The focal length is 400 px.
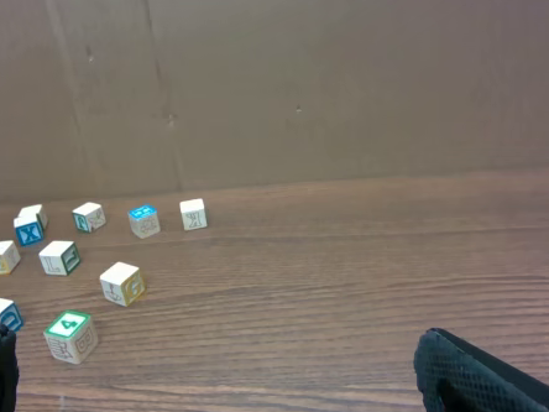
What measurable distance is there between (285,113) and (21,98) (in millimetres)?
408

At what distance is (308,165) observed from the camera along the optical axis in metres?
0.62

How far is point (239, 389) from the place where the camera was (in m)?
0.30

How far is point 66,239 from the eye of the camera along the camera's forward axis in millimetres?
523

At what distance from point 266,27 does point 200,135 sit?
0.18 m

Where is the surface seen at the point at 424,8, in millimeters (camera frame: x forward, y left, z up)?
(534, -190, 253)

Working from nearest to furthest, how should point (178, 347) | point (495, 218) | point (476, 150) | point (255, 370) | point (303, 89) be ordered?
point (255, 370) < point (178, 347) < point (495, 218) < point (303, 89) < point (476, 150)

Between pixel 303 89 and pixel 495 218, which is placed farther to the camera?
pixel 303 89

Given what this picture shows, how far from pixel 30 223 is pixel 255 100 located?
1.176ft

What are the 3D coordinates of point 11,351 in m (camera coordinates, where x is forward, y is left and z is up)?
(0.085, 0.060, -0.034)

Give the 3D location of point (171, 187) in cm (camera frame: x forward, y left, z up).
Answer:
(64.2, 17.0, 3.0)

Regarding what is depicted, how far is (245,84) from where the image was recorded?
22.50 inches

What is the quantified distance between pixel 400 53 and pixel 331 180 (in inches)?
7.80

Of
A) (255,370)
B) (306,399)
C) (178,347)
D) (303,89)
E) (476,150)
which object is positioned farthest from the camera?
(476,150)

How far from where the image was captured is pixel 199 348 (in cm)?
33.8

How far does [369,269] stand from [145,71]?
40.7 cm

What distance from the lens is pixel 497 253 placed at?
44.0 centimetres

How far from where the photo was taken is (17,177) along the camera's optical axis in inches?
25.09

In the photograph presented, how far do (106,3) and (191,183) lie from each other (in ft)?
0.94

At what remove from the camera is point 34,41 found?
0.54m

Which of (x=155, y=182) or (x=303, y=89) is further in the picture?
(x=155, y=182)

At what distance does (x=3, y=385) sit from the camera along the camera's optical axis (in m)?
0.08

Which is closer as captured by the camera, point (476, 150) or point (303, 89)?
point (303, 89)
